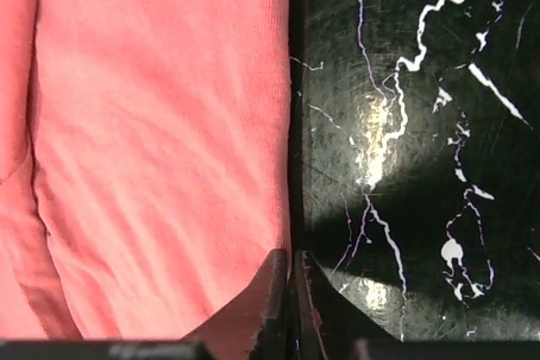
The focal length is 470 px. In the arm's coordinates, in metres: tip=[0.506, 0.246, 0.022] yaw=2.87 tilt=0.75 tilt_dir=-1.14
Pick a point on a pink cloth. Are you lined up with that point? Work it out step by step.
Pink cloth: at (101, 74)
Where the gripper would land, going straight down: (293, 256)
Error right in the picture ~ -0.073 m
Error up in the picture ~ 0.056 m
Picture right, in the arm's axes = (cos(yaw), sin(yaw)) = (cos(2.87), sin(2.87)) = (-0.963, 0.268)
Picture up, in the arm's axes = (-sin(yaw), cos(yaw)) = (-0.268, -0.963)
Move = error right * picture right + error up * picture up = -0.073 * (-0.963, 0.268) + 0.056 * (-0.268, -0.963) = (0.055, -0.073) m
Goal = tip + move = (0.506, 0.246) + (0.055, -0.073) = (0.561, 0.173) m
Length of the move = sqrt(0.055**2 + (-0.073)**2) = 0.091 m
Lined up (within 0.02 m)? 0.091 >= 0.02, so no
